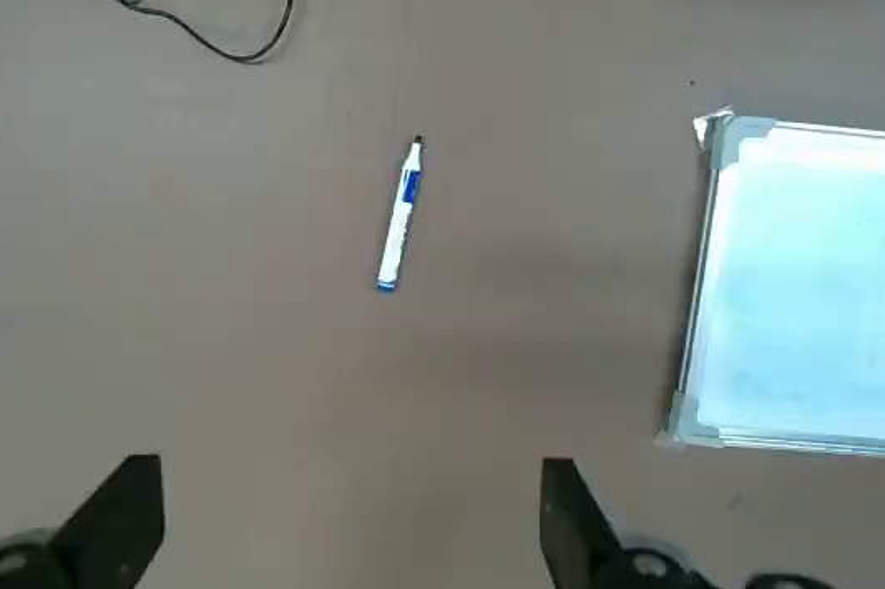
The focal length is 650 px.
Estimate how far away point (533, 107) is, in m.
0.555
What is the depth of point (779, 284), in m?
0.570
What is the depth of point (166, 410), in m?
0.578
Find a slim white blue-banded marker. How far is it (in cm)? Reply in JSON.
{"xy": [410, 170], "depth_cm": 54.8}
